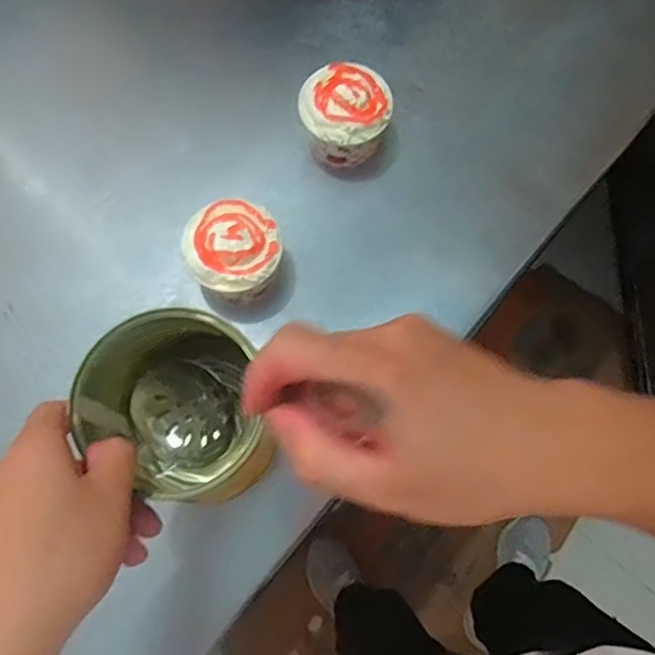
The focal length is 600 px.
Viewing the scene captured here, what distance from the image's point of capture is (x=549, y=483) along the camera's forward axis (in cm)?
21.5

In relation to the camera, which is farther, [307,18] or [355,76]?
[307,18]

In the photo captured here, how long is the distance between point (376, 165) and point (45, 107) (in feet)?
1.23

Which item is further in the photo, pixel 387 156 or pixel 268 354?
pixel 387 156

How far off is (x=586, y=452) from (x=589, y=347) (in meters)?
1.17

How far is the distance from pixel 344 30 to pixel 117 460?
1.630 feet

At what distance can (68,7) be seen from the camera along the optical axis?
2.052 ft

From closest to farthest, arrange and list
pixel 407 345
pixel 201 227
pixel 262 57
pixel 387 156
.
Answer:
pixel 407 345
pixel 201 227
pixel 387 156
pixel 262 57

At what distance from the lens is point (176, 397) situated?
0.40m

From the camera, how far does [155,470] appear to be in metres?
0.39

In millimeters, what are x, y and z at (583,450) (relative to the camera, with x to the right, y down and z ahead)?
(95, 46, 223)

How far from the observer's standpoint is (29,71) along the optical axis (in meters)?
0.64

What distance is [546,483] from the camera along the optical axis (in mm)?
215

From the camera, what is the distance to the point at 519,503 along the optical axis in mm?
214

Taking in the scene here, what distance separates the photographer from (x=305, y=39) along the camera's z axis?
605mm

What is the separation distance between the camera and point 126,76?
0.65 metres

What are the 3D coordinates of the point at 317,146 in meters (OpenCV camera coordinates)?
(-0.010, -0.167, 0.552)

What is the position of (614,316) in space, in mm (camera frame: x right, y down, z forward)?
(635, -25, 1323)

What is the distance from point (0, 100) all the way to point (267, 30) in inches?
11.62

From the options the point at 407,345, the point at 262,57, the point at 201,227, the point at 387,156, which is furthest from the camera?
the point at 262,57

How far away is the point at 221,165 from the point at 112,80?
0.15 metres

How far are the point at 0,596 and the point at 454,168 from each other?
1.594 feet
